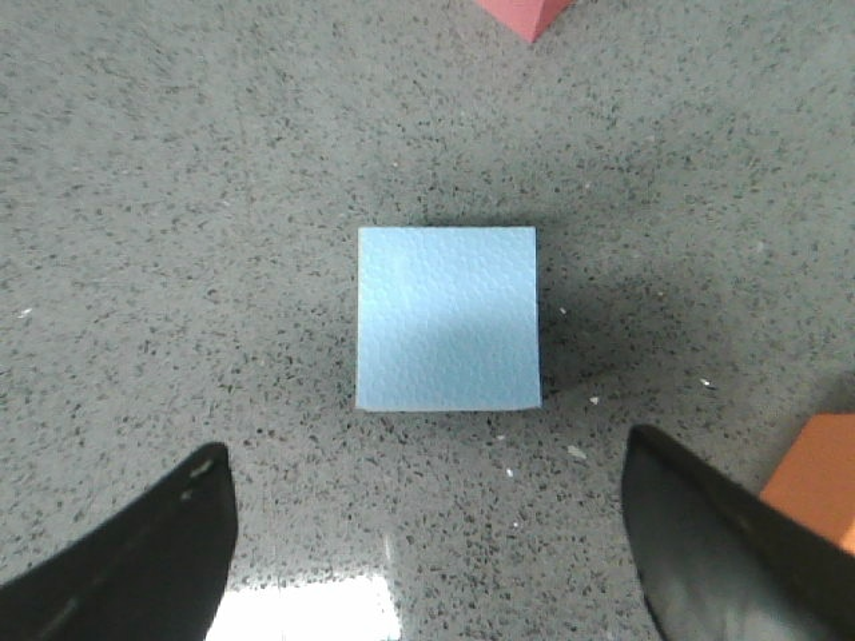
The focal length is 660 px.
gap fingertips the orange cube @ [811, 486]: 18.0 cm
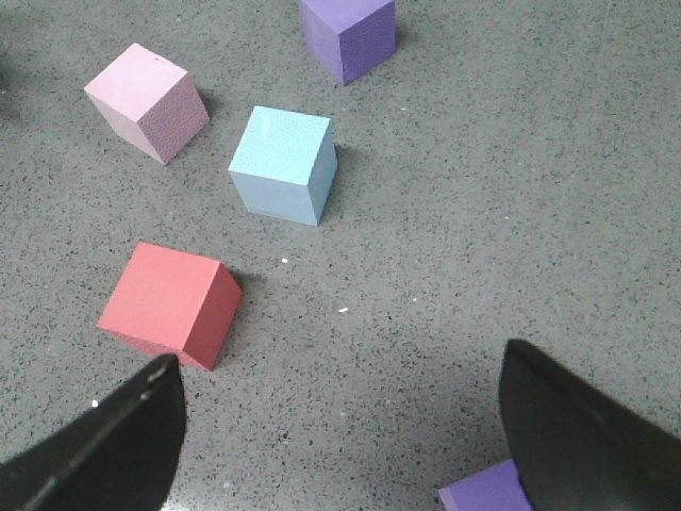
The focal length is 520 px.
gap fingertips the purple cube @ [348, 32]: 37.4 cm
